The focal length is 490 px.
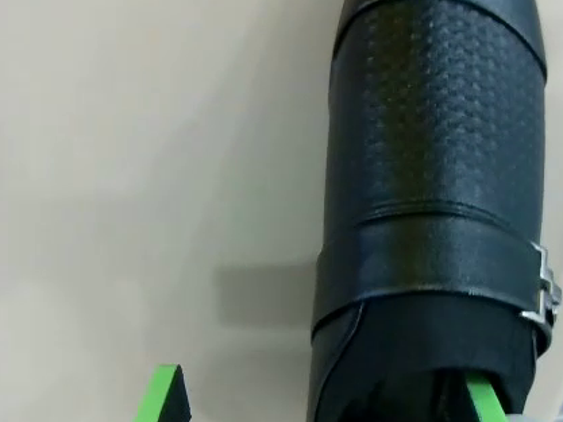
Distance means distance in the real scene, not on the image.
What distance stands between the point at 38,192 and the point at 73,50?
66 millimetres

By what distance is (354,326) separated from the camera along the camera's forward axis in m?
0.124

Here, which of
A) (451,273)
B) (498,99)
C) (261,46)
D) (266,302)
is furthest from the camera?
(266,302)

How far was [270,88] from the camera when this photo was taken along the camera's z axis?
19.4cm

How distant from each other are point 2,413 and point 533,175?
0.293m

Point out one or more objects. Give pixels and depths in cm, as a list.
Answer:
- shoe (438,196): 13.0 cm

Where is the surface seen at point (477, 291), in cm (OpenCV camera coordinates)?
(5.1, 2.1, 11.9)

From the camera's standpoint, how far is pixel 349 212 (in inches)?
5.68

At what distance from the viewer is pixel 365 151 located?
147 millimetres

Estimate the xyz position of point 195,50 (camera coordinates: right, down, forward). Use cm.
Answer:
(-3.6, -6.6, 19.2)

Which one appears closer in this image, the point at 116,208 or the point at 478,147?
the point at 478,147

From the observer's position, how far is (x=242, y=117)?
0.197 m

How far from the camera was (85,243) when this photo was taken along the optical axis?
21.2 centimetres

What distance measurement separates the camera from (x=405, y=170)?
0.447 feet

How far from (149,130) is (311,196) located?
0.073 m

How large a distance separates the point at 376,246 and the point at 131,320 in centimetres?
13.5

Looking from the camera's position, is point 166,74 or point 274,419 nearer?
point 166,74

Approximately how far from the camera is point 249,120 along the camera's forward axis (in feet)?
0.646
